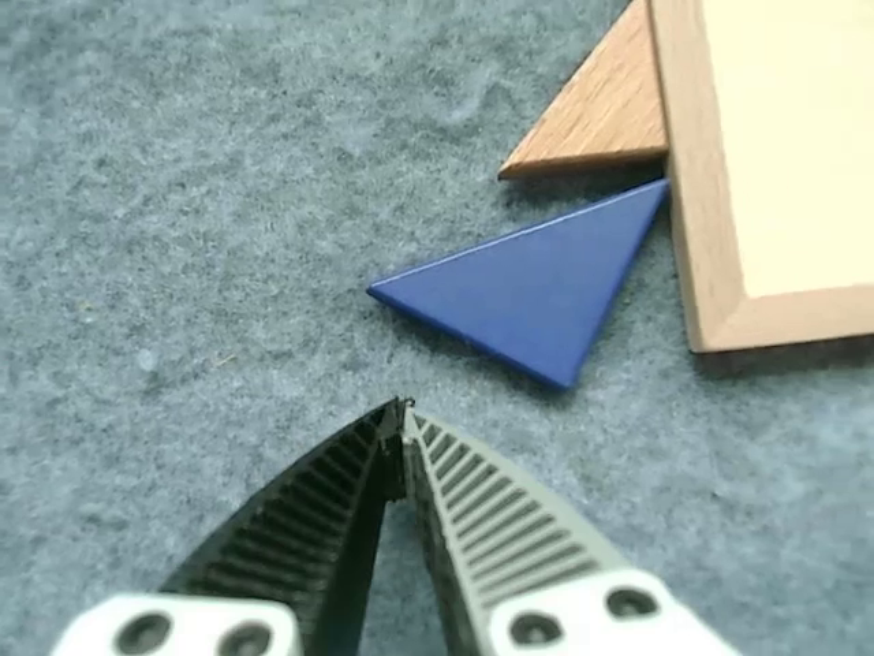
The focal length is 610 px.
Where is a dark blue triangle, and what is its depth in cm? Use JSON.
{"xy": [526, 293], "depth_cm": 12.5}
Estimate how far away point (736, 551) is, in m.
0.12
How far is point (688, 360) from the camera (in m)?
0.13
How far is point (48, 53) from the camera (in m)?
0.15
